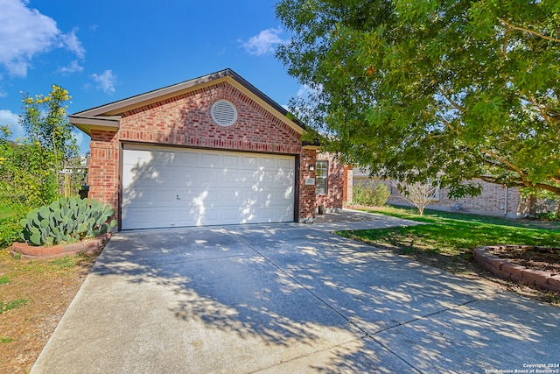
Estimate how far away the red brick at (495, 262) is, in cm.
494.1
